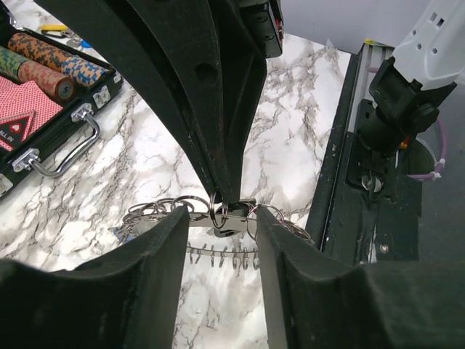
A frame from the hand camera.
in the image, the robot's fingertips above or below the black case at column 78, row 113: below
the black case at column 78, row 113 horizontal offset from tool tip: 21 centimeters left
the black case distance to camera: 39 centimeters
